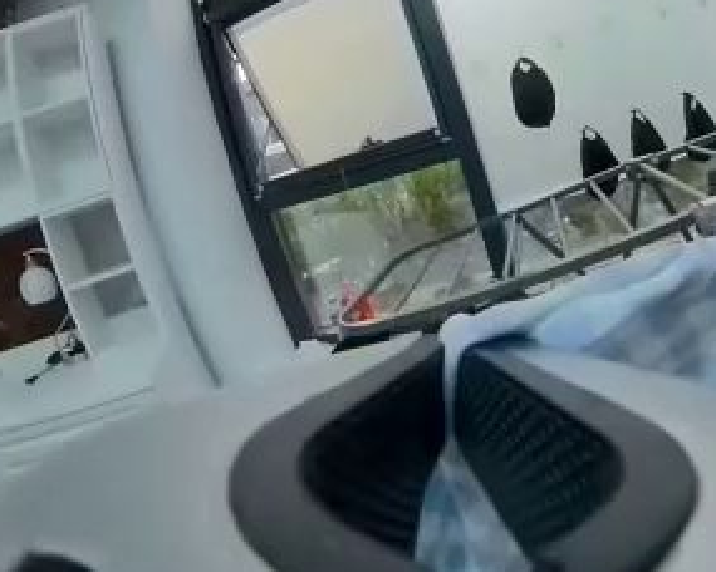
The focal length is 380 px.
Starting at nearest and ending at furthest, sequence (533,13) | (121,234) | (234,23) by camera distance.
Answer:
(533,13), (121,234), (234,23)

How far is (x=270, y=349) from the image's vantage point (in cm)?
169.1

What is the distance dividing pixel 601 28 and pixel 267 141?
1.427 m

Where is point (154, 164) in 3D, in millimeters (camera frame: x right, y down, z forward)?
(-798, -415, 1373)

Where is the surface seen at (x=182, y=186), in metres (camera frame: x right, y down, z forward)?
(-0.665, -0.332, 1.368)

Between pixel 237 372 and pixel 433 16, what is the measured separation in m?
1.573

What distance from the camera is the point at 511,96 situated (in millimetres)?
1127

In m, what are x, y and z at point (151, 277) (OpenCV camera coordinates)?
(-0.724, 0.002, 1.341)

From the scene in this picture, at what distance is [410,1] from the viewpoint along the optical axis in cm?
101.5

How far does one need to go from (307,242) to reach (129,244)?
76.5 centimetres

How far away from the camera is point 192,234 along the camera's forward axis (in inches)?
56.63

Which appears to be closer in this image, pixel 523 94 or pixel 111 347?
pixel 523 94

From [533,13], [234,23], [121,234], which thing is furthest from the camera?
[234,23]

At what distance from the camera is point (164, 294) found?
4.678 ft

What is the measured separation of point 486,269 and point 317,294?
2.685ft

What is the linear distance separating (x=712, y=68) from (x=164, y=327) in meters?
2.137

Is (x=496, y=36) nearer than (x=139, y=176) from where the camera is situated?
Yes

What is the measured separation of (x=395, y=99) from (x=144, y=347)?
1227 millimetres

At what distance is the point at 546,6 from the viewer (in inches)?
36.97

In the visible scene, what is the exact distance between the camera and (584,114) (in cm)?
106.4

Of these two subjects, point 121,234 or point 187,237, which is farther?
point 187,237

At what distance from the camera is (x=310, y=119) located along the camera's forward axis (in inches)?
57.98

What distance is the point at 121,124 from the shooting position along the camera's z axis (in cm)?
133.2
